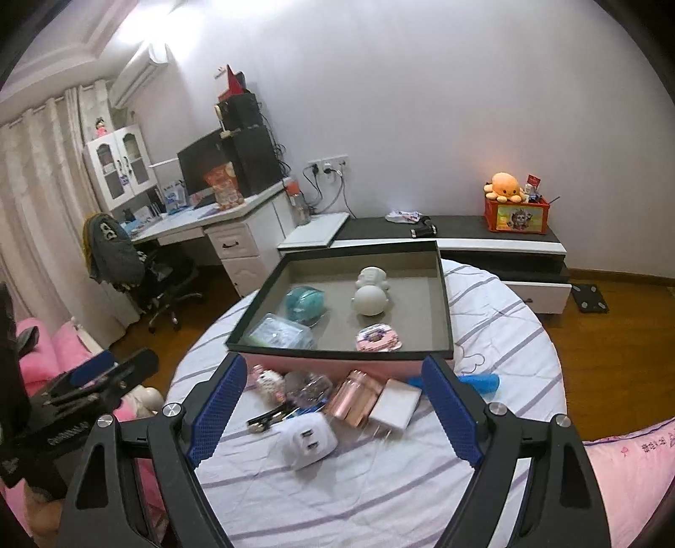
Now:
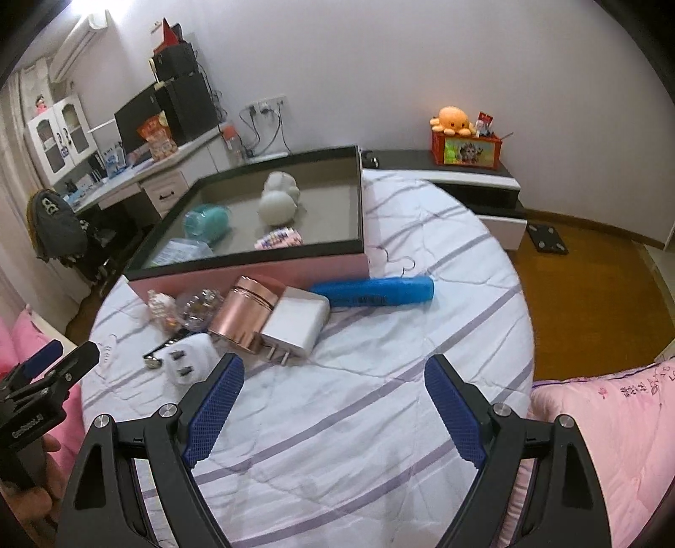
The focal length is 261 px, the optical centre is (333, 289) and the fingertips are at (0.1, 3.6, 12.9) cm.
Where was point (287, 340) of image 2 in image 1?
[390, 422]
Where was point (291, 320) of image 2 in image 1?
[393, 407]
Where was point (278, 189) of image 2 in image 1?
[372, 284]
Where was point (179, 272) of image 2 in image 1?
[289, 356]
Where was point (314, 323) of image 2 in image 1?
[411, 409]
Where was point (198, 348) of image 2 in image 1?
[319, 427]
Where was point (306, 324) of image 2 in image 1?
[405, 410]
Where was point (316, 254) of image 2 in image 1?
[417, 358]
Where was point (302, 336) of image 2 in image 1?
[402, 419]
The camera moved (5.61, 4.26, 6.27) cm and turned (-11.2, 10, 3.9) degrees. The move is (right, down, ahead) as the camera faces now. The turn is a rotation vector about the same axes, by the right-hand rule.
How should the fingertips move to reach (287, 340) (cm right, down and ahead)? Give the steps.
Same point in image 1: (390, 422)
Lens distortion: too large to triangulate
Depth ≈ 19.0 cm
Right of the camera = (x − centre x) × depth ÷ focal length = (287 − 333) × 19.0 ÷ 261 = -3.3 cm
Down from the camera = (y − centre y) × depth ÷ focal length = (340 − 289) × 19.0 ÷ 261 = 3.7 cm
Offset = (right, down, depth) − fingertips = (-3.3, 3.7, 19.0) − (0.1, 3.6, 12.9) = (-3.4, 0.1, 6.1) cm
Is that point where the fingertips would close? no
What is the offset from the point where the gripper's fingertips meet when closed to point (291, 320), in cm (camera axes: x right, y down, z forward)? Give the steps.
Same point in image 1: (393, 407)
Lens distortion: too large to triangulate
Depth ≈ 20.2 cm
Right of the camera = (x − centre x) × depth ÷ focal length = (291 − 333) × 20.2 ÷ 261 = -3.3 cm
Down from the camera = (y − centre y) × depth ÷ focal length = (320 − 289) × 20.2 ÷ 261 = 2.4 cm
Offset = (right, down, depth) − fingertips = (-3.3, 2.4, 20.2) − (0.1, 3.6, 12.9) = (-3.4, -1.2, 7.3) cm
Is that point where the fingertips would close? no
